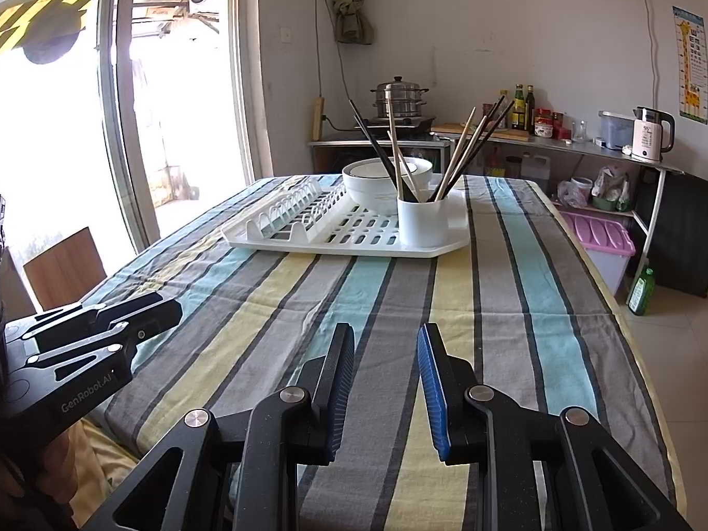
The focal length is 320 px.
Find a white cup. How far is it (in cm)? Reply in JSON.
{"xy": [421, 222], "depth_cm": 40.1}
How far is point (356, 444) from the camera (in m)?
0.189
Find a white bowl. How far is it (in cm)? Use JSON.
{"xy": [366, 180], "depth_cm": 48.4}
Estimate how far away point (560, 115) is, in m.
1.410
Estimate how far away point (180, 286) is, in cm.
37.3
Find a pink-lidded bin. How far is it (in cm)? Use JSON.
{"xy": [605, 239], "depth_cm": 122.9}
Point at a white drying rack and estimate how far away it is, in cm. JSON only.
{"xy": [292, 213], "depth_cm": 56.9}
